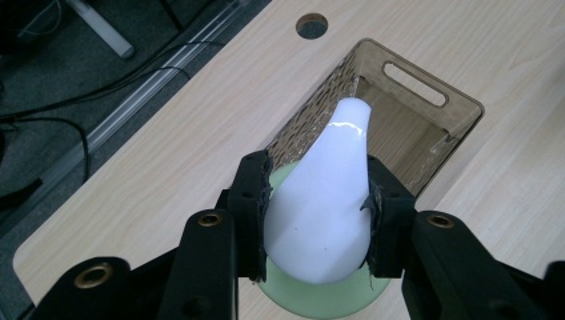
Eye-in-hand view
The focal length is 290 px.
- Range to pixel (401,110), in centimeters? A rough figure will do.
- 39 centimeters
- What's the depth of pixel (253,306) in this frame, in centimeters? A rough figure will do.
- 34 centimeters
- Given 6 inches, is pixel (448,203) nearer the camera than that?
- No
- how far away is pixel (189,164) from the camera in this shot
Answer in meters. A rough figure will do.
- 0.41 meters
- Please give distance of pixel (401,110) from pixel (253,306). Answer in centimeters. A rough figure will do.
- 31 centimeters
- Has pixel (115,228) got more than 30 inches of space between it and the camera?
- No
